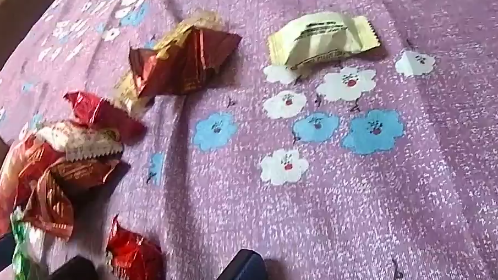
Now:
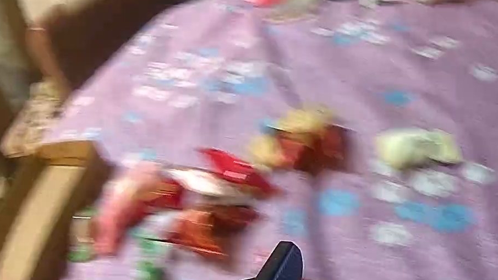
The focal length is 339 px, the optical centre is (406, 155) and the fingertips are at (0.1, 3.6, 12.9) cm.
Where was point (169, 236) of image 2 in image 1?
[29, 216]
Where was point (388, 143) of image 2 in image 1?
[283, 41]
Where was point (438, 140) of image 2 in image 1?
[349, 24]
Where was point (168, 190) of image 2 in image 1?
[36, 157]
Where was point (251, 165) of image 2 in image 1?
[115, 101]
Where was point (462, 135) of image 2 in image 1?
[386, 18]
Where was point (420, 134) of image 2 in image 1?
[324, 20]
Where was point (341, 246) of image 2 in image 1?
[216, 194]
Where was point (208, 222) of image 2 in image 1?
[52, 187]
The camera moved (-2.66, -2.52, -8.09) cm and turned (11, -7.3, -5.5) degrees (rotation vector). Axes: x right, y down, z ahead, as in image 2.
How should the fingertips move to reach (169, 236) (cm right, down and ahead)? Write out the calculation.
In image 1: (29, 216)
Lens distortion: too large to triangulate
Depth by eye ≈ 19.7 cm
Right of the camera ≈ -17.2 cm
Down from the camera ≈ 5.9 cm
Offset = (right, down, depth) − fingertips = (-17.2, 5.9, 19.7) − (0.1, 3.6, 12.9) = (-17.3, 2.3, 6.8) cm
Between the fingers? no
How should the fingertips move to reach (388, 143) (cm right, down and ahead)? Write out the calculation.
In image 1: (283, 41)
Lens distortion: too large to triangulate
Depth by eye ≈ 25.3 cm
Right of the camera = (x − centre x) × depth / focal length = (388 − 406) × 25.3 / 339 = -1.3 cm
Down from the camera = (y − centre y) × depth / focal length = (143 − 155) × 25.3 / 339 = -0.9 cm
Offset = (right, down, depth) − fingertips = (-1.3, -0.9, 25.3) − (0.1, 3.6, 12.9) = (-1.4, -4.5, 12.4) cm
Between the fingers? no
